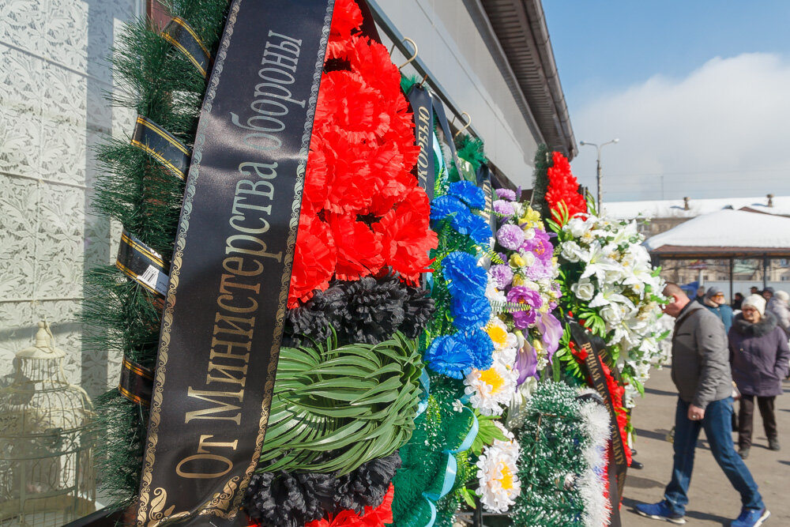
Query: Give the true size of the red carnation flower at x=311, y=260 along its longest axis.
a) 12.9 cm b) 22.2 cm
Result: a)
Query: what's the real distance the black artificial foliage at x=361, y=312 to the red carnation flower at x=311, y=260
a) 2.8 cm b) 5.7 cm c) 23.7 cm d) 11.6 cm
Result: d)
